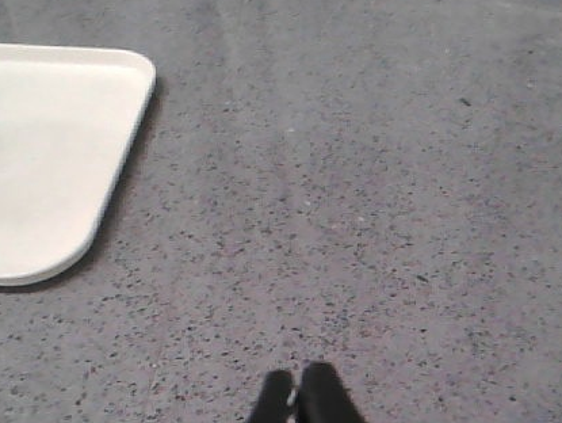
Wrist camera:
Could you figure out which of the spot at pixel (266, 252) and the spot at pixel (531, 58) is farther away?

the spot at pixel (531, 58)

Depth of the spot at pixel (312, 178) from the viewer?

Its depth is about 39.1 cm.

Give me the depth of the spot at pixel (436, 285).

It's 32.6 cm away.

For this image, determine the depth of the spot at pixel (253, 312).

Approximately 31.4 cm.

